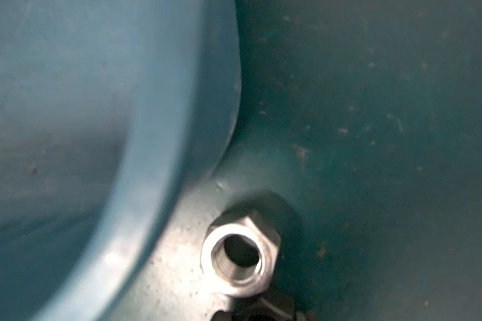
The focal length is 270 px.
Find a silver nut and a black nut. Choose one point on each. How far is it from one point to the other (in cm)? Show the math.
Silver nut: pixel (240, 281), depth: about 8.8 cm
Black nut: pixel (264, 316), depth: about 9.1 cm
Gap in the image plane: about 1.5 cm
Depth gap = 9.1 - 8.8 = 0.3 cm
Distance = sqrt(gap in the image plane^2 + depth gap^2) = sqrt(1.5^2 + 0.3^2) = 1.5 cm
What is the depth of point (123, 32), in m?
0.095
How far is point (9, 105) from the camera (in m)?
0.105
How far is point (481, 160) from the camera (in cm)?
8.4
